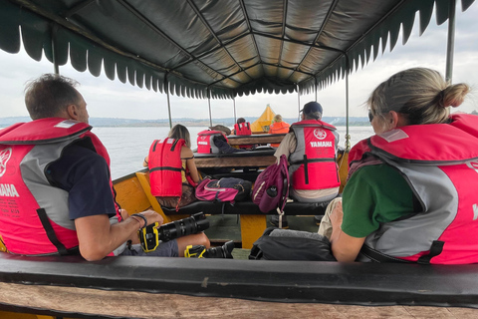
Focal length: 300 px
**Of the purple backpack at <272, 186> and the dark bag on floor at <291, 246>, which sits deeper in the scene?**
purple backpack

**Judging from the image, how far is the wooden bench seat at <240, 207> from the purple backpack at <272, 186> in metres? Round it. Number only.**
0.3

